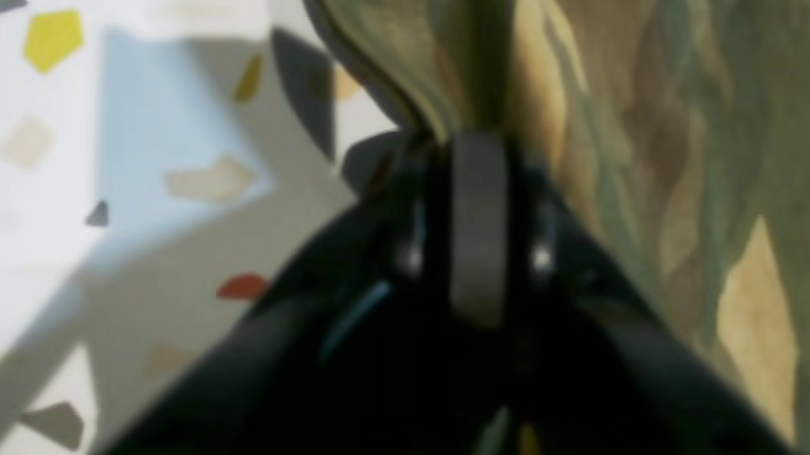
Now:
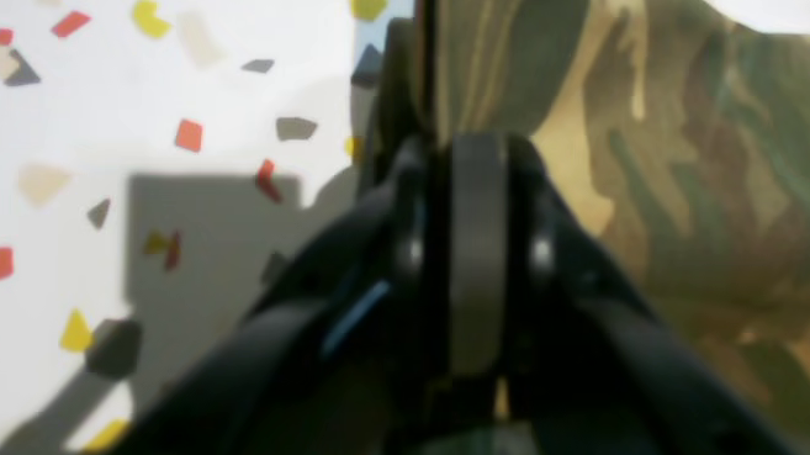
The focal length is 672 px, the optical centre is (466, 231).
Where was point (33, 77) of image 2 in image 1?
out of view
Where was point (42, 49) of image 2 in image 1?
out of view
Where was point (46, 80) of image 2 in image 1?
out of view
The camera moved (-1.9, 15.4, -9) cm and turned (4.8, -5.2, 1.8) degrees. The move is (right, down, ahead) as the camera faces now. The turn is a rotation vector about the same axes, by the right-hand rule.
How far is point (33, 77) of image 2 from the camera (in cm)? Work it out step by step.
In image 1: out of view, so can't triangulate
Depth by eye ≈ 18.0 cm
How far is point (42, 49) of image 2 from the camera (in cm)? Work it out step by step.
In image 1: out of view, so can't triangulate
Depth by eye ≈ 18.2 cm
